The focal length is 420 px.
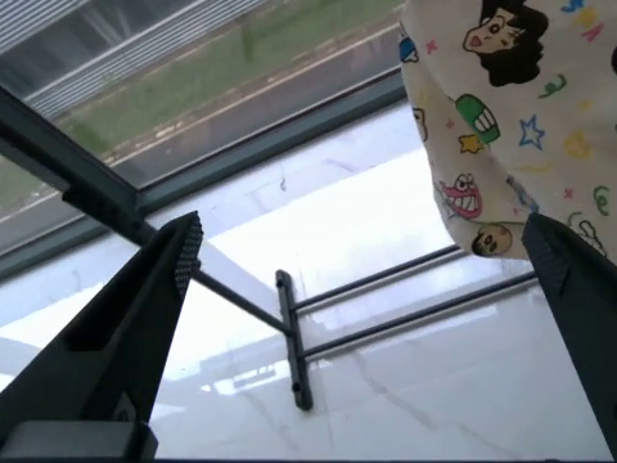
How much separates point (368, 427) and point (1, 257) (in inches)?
63.45

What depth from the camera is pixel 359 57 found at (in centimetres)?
123.5

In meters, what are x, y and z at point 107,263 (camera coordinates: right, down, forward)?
(-0.740, 0.115, 1.570)

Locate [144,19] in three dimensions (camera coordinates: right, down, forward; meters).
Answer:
(-0.415, -0.537, 1.073)

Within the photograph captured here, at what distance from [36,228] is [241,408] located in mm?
1104

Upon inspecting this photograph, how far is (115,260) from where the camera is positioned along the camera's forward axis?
5.104 feet

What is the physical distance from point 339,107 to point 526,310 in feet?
2.655

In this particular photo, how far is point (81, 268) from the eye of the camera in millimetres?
1615

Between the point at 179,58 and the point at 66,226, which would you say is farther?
the point at 66,226

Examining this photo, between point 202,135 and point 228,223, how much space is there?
29.6cm

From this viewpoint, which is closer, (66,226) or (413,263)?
(413,263)

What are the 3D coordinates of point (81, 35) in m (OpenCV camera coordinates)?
(-0.577, -0.500, 1.084)

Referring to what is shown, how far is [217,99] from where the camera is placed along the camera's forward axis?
1282mm

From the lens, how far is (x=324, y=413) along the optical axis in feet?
3.355

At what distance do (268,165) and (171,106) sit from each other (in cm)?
35.2

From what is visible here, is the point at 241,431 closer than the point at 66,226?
Yes

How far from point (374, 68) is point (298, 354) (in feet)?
2.836

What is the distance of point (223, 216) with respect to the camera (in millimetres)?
1431

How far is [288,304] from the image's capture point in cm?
116.9

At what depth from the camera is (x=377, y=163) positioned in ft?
4.134

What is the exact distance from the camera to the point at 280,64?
4.008ft
